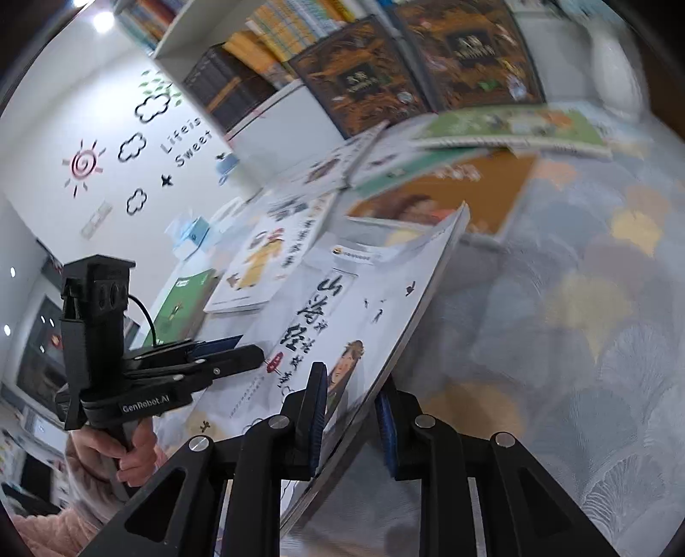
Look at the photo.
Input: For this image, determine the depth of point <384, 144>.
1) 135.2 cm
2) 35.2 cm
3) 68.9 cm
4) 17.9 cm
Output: 2
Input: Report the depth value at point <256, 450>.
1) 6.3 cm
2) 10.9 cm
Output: 1
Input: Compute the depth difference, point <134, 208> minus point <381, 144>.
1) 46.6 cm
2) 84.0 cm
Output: 2
